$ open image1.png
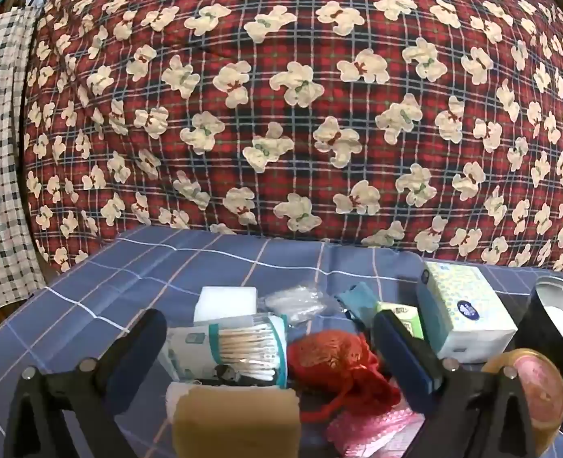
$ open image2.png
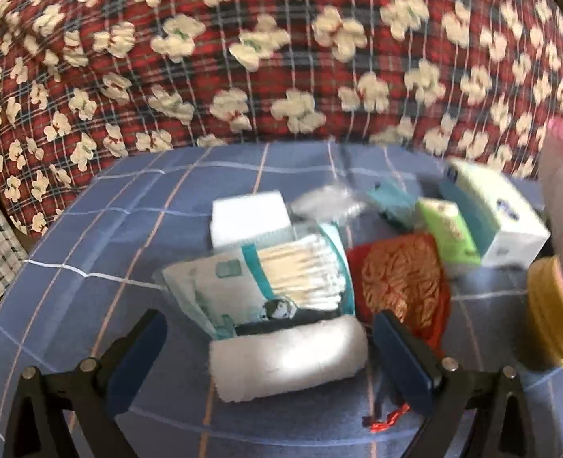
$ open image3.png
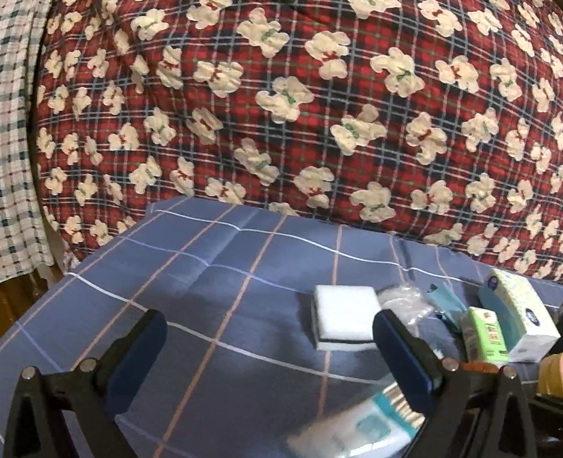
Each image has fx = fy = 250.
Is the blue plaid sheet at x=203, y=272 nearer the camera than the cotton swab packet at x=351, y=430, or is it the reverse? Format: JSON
{"estimate": "cotton swab packet"}
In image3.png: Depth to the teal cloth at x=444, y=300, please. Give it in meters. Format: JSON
{"estimate_m": 0.242}
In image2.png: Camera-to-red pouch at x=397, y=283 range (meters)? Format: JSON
{"estimate_m": 0.129}
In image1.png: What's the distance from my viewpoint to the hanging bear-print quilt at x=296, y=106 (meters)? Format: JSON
{"estimate_m": 0.326}
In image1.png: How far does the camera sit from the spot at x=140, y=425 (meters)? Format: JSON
{"estimate_m": 0.116}
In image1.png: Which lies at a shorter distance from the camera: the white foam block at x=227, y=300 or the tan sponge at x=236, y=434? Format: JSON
{"estimate": "tan sponge"}
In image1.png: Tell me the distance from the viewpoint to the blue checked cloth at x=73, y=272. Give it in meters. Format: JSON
{"estimate_m": 0.281}
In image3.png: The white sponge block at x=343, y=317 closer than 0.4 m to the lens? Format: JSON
{"estimate": true}
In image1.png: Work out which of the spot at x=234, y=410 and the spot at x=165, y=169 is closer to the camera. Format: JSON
{"estimate": "spot at x=234, y=410"}
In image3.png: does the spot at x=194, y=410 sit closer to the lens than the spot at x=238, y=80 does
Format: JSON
{"estimate": true}
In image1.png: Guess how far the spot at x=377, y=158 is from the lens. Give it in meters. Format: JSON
{"estimate_m": 0.346}
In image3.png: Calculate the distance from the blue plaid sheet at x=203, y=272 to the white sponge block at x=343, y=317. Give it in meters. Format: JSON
{"estimate_m": 0.149}
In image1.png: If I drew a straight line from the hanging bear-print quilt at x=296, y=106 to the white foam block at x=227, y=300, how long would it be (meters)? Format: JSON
{"estimate_m": 0.276}
